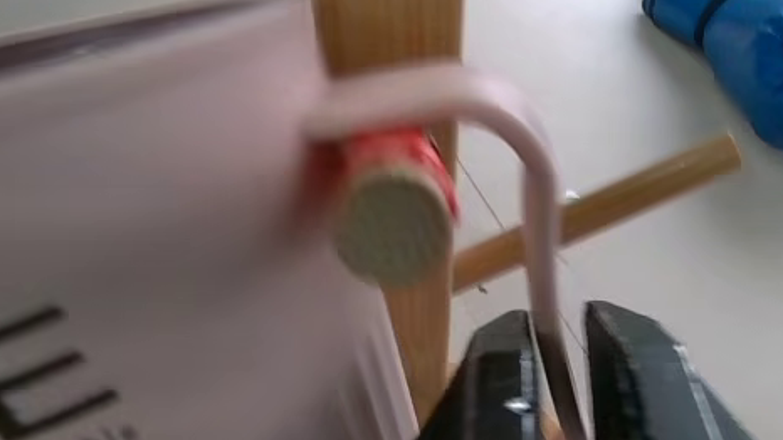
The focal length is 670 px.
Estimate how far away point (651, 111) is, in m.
0.418
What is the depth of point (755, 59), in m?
0.397
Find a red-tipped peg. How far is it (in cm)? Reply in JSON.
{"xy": [390, 212], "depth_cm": 7.2}
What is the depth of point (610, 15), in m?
0.516
